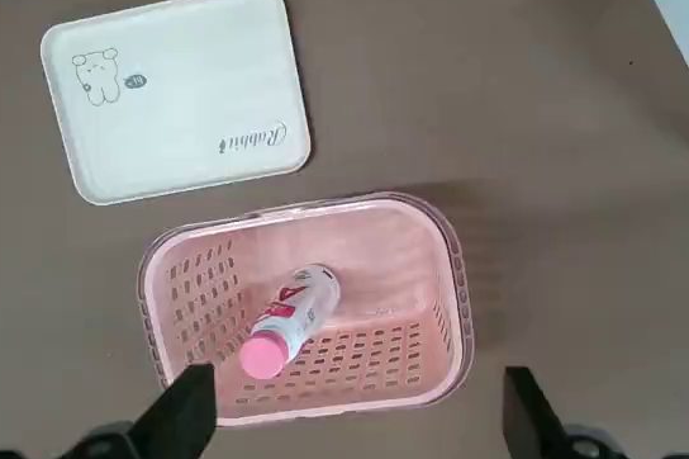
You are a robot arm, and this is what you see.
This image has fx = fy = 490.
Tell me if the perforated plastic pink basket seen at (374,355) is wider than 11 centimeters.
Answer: Yes
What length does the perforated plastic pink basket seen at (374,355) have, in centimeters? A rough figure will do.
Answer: close to 30 centimeters
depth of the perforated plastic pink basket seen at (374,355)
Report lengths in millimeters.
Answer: It's roughly 543 millimeters from the lens.
